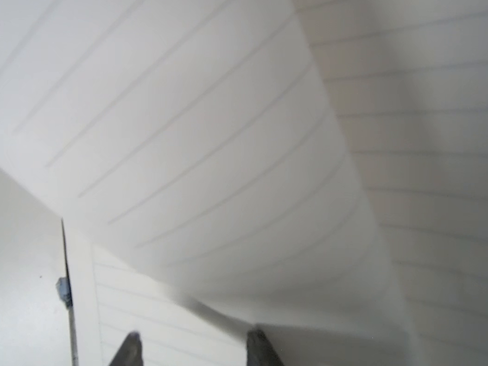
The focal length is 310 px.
In the eye-in-hand camera, how far vertically is the lined page at (478, 12) from the gripper's approach line (inches)? No need to be exact. Write numbers in words.

Up by three inches

Is the lined page at (478, 12) on the gripper's right or left side?

Right

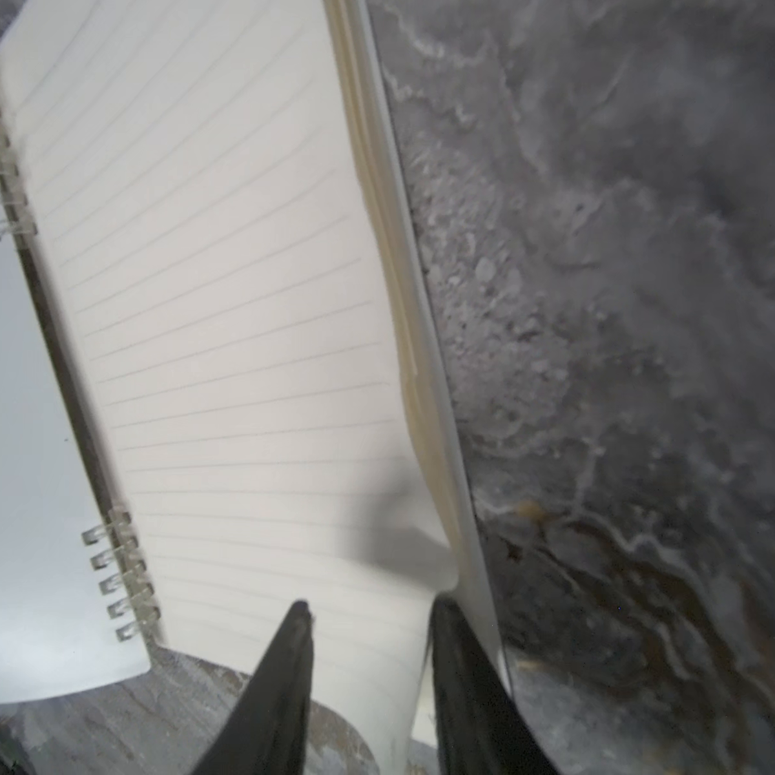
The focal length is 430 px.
In the eye-in-hand camera, how far vertically is the thin white lined paper page from the gripper's approach line (inches)? No need to be exact. Write numbers in words.

Up by four inches

Is the thin white lined paper page on the gripper's right or left side?

Left

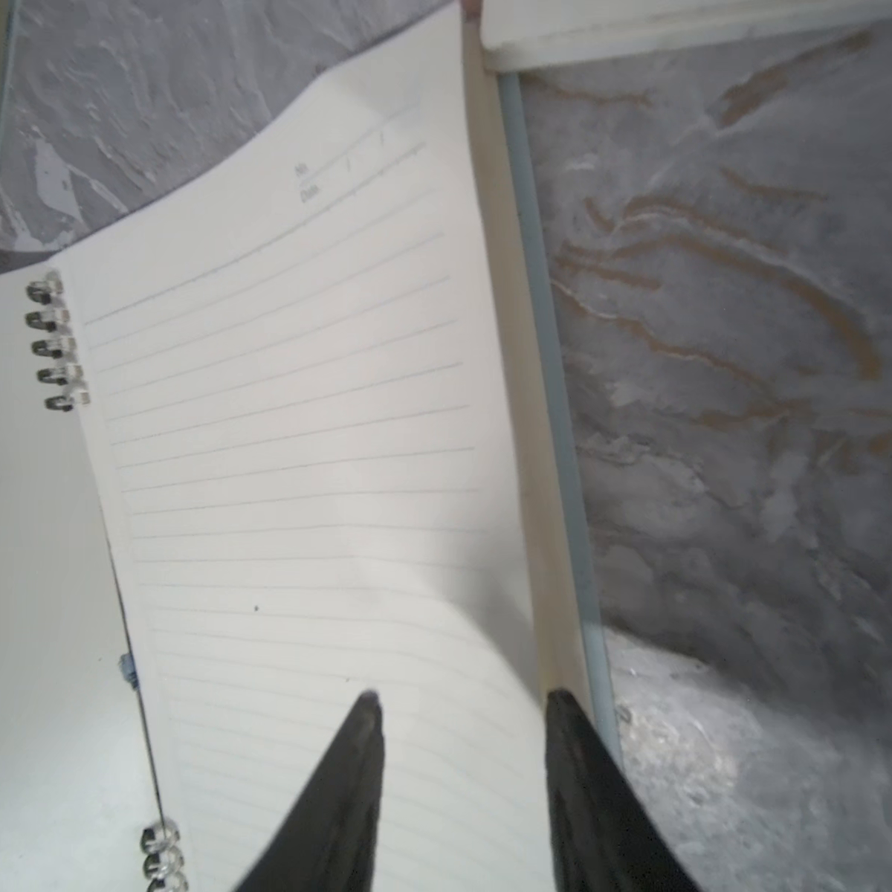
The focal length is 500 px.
Is the lined page on the gripper's right or left side?

Left

